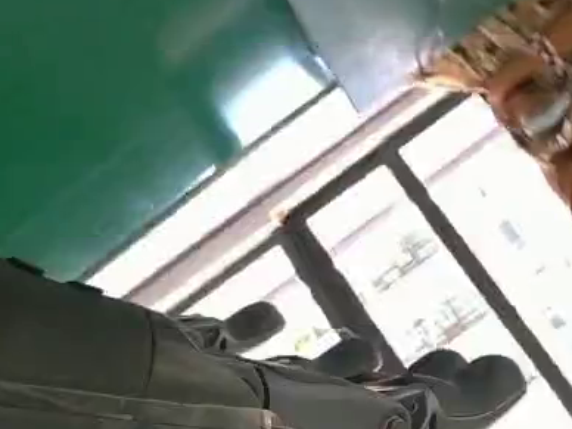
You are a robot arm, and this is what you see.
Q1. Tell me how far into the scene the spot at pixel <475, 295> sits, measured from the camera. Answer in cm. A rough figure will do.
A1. 279 cm

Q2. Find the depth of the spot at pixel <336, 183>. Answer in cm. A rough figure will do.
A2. 310 cm

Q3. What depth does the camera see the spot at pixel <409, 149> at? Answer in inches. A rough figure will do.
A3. 120 in

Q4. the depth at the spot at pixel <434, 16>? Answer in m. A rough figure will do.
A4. 0.71 m

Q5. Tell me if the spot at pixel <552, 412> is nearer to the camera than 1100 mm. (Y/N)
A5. N

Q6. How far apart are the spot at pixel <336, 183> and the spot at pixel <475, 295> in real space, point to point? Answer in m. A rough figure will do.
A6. 0.85 m

